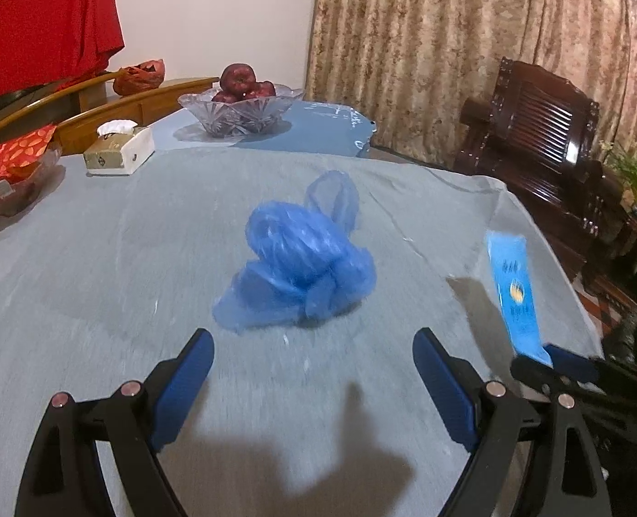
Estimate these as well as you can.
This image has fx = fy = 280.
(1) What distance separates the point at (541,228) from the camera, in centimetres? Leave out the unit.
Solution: 92.0
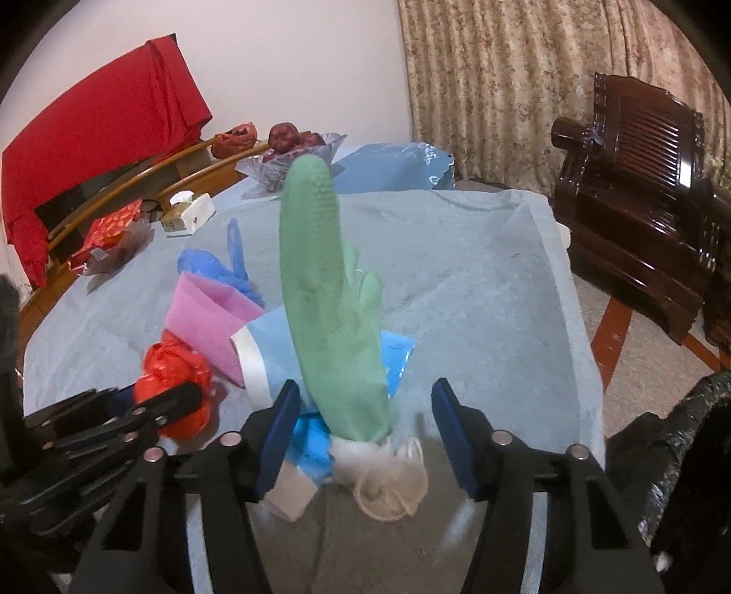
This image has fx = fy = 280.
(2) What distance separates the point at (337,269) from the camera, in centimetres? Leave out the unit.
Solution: 8.3
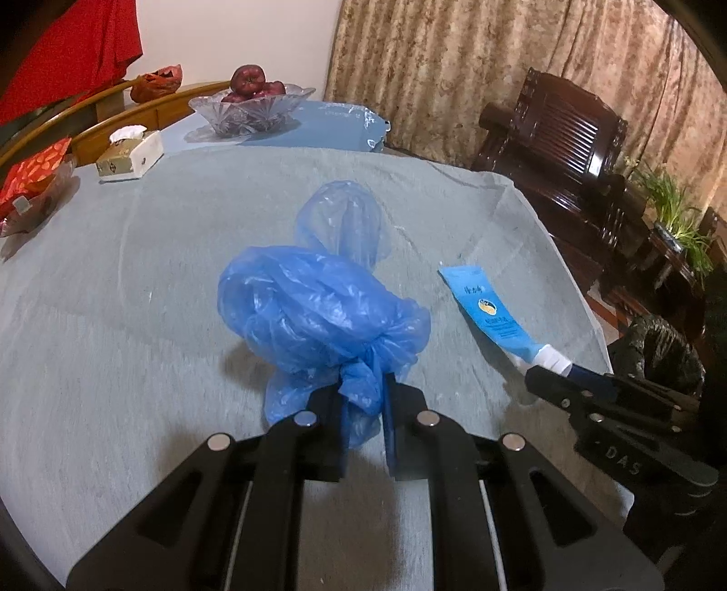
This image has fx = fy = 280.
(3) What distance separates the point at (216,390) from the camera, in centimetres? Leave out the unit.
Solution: 14.1
